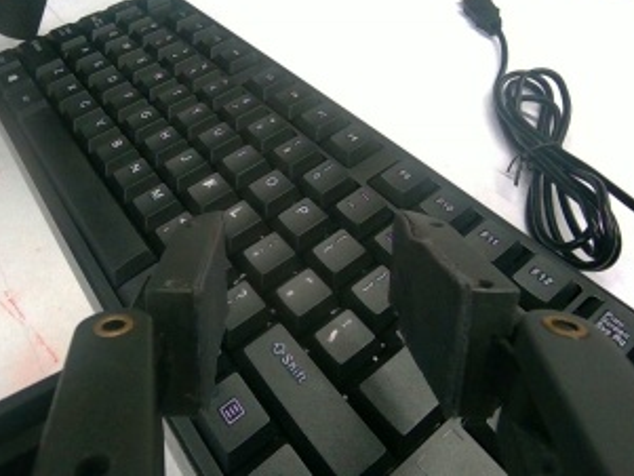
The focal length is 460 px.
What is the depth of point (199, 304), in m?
0.073
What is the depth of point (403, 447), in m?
0.118
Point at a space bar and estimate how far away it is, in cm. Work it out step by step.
Pixel: (116, 243)
Edge pixels: (64, 206), (101, 181)
Size in the image = √((101 − 64)² + (206 − 181)²) = 45 px
Real size ≈ 1.7 cm
Distance = focal length × real size / size in the image = 460 × 1.7 / 45 = 17.4 cm
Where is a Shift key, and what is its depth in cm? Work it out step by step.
Pixel: (340, 447)
Edge pixels: (284, 430), (334, 388)
Size in the image = √((334 − 284)² + (430 − 388)²) = 65 px
Real size ≈ 1.7 cm
Distance = focal length × real size / size in the image = 460 × 1.7 / 65 = 12.0 cm
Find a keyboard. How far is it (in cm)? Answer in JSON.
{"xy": [169, 129], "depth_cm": 19.9}
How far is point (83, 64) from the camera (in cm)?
24.1
